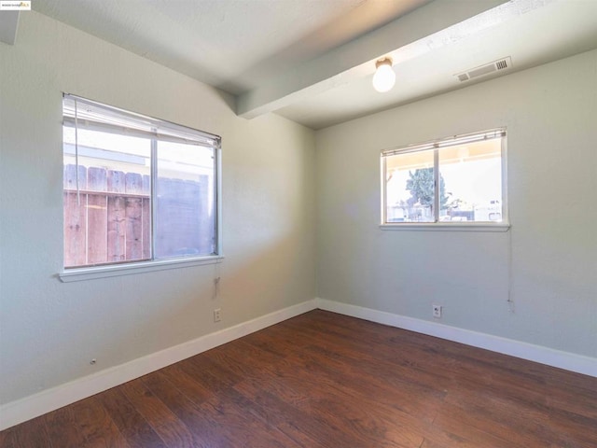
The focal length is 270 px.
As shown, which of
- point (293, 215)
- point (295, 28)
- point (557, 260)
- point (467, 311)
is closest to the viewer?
point (295, 28)

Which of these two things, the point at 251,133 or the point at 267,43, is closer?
the point at 267,43

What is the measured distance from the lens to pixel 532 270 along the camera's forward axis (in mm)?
2361

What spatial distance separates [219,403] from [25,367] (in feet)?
3.96

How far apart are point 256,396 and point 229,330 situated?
97 centimetres

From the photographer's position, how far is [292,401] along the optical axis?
6.03 ft

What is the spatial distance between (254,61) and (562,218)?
2.84 meters

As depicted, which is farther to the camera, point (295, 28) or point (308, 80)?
point (308, 80)

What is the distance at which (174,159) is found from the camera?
2469 millimetres

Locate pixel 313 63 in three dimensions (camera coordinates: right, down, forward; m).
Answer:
(0.13, -1.32, 2.24)

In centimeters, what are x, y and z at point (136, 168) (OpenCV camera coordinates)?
(-132, -45, 223)

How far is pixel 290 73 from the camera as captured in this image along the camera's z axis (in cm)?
239

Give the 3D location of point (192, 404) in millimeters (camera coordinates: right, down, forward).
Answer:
(-704, 1200, 1815)

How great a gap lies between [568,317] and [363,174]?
2.30 meters

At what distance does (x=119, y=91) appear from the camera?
2064 millimetres

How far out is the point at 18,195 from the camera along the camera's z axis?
1662mm

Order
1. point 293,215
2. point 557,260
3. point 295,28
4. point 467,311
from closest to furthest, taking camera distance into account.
point 295,28, point 557,260, point 467,311, point 293,215

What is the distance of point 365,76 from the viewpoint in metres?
2.29

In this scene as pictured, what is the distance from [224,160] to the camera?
9.08 ft

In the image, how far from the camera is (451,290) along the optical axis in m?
2.78

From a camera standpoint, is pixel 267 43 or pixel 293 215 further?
pixel 293 215

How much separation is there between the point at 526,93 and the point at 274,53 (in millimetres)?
2186

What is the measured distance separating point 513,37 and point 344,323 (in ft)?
9.88
